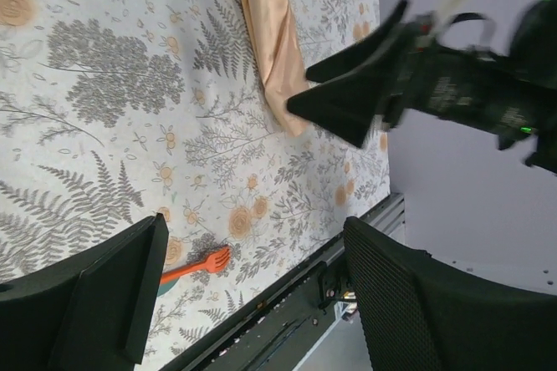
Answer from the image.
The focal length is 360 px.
Operator: Is the peach-orange cloth napkin @ x=269, y=16 left or right of the gripper, and by how much? (in centimetres) Reply in plain English.
Robot: That's 1.7 cm right.
Operator: Distance the end effector must still advance to draw level with the peach-orange cloth napkin @ x=269, y=16? (in centimetres) Reply in plain English.
Robot: It's 35.4 cm.
